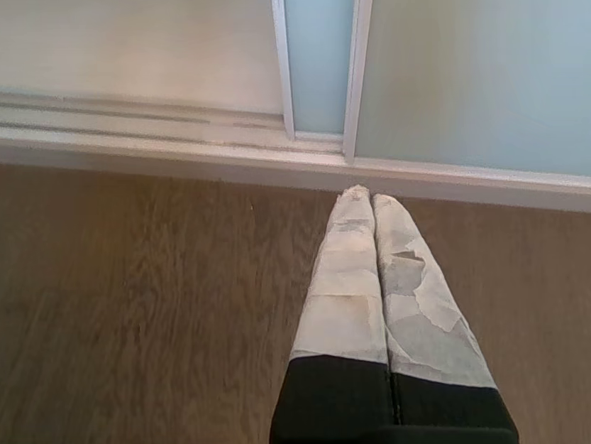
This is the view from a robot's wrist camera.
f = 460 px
Of pixel (307, 85) and pixel (228, 27), which is a longer way from the camera?
Answer:
pixel (228, 27)
Where along the depth axis is pixel (111, 94), counting from the camera (cm)? Round it. Spell it out.
Answer:
eighty-one centimetres
How far back from the lens is pixel (317, 129) (cm)? Round it. Spell it out.
Answer:
seventy-four centimetres
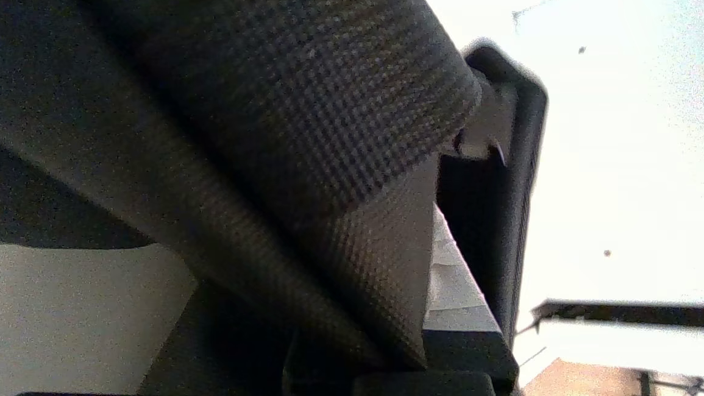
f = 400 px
Where along the depth axis is pixel (635, 254), counting from the camera (cm)? Round it. Spell it out.
Answer:
fifty-five centimetres
How far back from the lens is pixel (545, 198) (cm)? Round it. Spell it out.
Answer:
sixty-four centimetres
